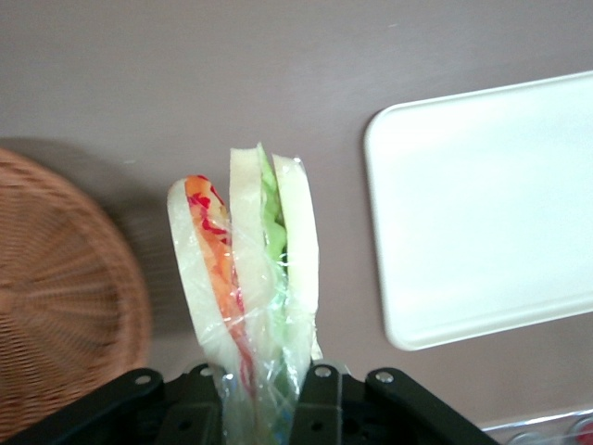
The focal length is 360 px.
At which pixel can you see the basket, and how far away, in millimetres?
[56, 288], 339 millimetres
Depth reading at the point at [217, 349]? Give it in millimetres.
The depth is 114 millimetres.
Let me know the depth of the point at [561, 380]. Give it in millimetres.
It's about 451 millimetres away.
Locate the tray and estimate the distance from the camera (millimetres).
[490, 205], 379 millimetres
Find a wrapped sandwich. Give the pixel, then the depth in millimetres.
[249, 269], 117 millimetres
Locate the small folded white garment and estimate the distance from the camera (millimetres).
I'd need a view that shows the small folded white garment, and this one doesn't.
